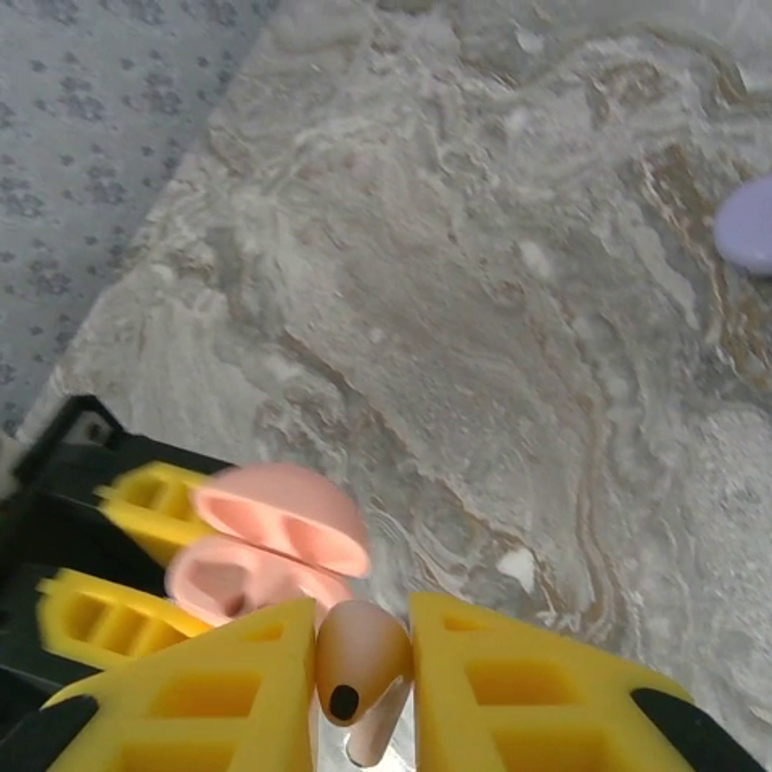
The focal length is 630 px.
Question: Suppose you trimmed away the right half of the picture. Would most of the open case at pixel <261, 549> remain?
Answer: Yes

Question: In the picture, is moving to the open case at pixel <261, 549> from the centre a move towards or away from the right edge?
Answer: Away from

